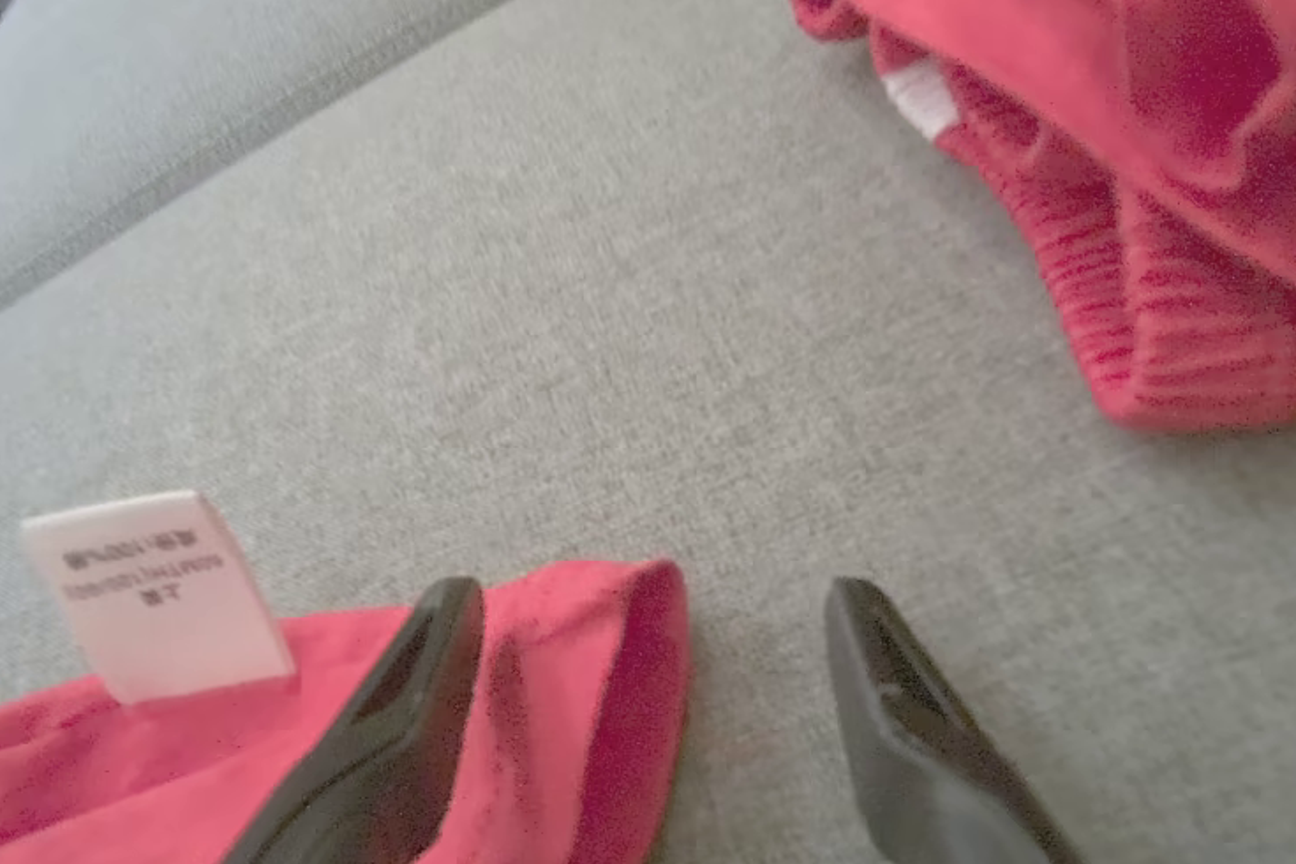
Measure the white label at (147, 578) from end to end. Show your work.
Real size ≈ 3.0 cm
Endpoints: (109, 503), (204, 688)
Size in pixels = sqrt((204 - 109)^2 + (688 - 503)^2) = 208 px
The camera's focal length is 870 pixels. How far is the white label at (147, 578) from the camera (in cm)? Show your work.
Depth = focal length * real size / size in pixels = 870 * 3.0 / 208 = 12.5 cm
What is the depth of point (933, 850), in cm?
7.5
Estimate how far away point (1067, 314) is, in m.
0.118
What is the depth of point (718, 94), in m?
0.186
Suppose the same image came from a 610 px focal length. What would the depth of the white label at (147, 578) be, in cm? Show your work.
Depth = focal length * real size / size in pixels = 610 * 3.0 / 208 = 8.8 cm
